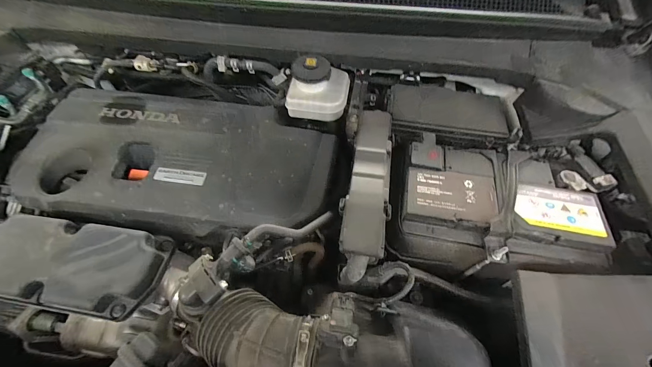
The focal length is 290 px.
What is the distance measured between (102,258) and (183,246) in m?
0.134

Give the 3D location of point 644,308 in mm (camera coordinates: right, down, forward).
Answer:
(358, 140, 321)

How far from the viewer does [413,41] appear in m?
0.580

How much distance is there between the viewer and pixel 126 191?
18.72 inches

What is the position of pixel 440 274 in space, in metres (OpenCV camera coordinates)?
(0.195, 0.155, 0.485)

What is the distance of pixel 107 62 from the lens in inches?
25.53

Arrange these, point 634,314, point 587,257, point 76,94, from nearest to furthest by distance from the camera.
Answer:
point 634,314, point 587,257, point 76,94

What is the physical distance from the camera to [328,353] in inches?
12.45

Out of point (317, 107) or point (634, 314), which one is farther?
point (317, 107)

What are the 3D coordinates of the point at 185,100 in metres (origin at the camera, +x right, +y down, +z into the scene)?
(-0.297, -0.176, 0.600)

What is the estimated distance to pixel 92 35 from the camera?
2.050 ft

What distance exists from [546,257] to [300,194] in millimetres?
365

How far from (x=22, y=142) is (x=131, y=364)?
541 mm

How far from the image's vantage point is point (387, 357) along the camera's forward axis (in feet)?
1.027

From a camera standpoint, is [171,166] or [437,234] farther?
[171,166]

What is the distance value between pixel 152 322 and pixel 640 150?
81.0 centimetres

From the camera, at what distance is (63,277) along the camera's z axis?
15.78 inches

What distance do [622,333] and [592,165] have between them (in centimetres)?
24.4

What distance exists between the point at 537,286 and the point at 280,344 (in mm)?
317

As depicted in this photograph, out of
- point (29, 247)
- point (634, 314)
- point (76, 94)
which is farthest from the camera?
point (76, 94)

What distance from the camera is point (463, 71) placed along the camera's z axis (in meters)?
0.540

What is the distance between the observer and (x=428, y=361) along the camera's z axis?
12.29 inches

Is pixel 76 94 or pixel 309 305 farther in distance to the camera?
pixel 76 94
